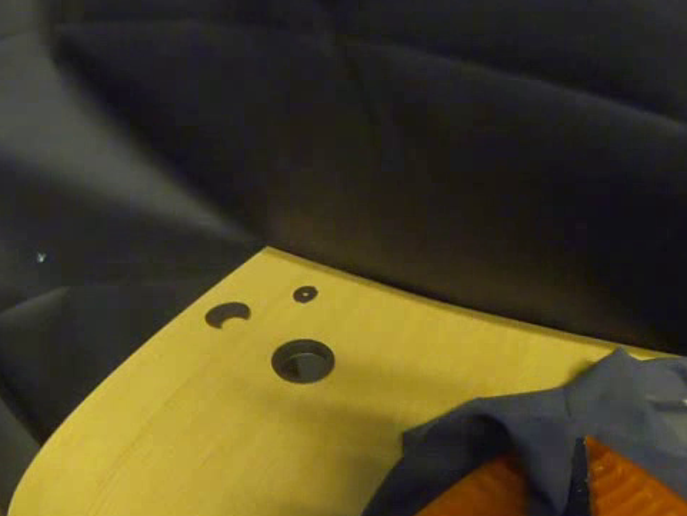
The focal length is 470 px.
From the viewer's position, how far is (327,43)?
26.6 centimetres

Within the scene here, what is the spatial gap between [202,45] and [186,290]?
34.0 cm

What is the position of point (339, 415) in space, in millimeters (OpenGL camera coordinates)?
(-12, -131, -333)

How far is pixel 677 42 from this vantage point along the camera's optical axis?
15.6 cm

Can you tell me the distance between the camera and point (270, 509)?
0.854ft

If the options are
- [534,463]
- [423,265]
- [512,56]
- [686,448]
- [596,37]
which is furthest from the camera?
[423,265]

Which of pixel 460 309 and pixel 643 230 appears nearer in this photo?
pixel 643 230

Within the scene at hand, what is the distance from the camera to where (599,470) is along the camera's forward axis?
98 millimetres

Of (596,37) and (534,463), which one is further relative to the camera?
(596,37)

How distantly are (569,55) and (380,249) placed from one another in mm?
249

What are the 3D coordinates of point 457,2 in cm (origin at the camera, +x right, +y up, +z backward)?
(4.6, 15.3, -20.5)

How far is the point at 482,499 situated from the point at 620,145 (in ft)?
0.727

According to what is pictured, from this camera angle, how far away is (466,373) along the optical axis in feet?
1.183

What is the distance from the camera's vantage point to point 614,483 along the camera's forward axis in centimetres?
9.0

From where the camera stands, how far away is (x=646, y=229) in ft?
0.804

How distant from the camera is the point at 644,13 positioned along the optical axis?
157 millimetres

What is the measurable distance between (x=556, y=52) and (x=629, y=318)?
0.833 ft

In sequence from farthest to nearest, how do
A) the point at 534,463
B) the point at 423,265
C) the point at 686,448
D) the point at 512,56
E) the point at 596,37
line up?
the point at 423,265 → the point at 686,448 → the point at 512,56 → the point at 596,37 → the point at 534,463

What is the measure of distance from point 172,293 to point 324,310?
0.242 metres

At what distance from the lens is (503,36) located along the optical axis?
0.677ft

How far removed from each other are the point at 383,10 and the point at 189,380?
33.9cm

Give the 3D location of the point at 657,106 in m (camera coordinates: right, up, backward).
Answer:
(0.157, 0.094, -0.186)

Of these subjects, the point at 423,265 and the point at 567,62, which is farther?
the point at 423,265
